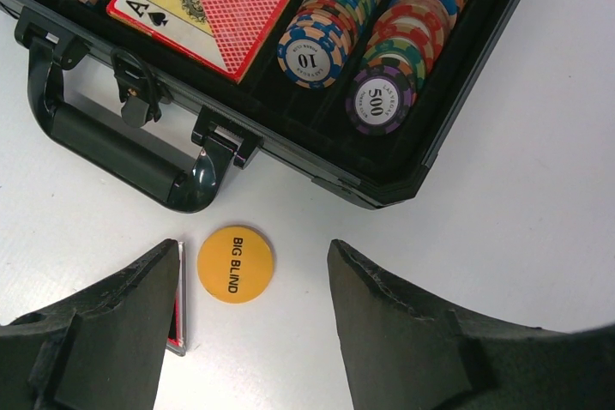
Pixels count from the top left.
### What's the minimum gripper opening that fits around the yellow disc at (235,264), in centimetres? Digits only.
4.7

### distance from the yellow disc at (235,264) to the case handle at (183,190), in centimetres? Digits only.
5.6

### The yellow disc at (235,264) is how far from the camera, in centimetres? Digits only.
23.2

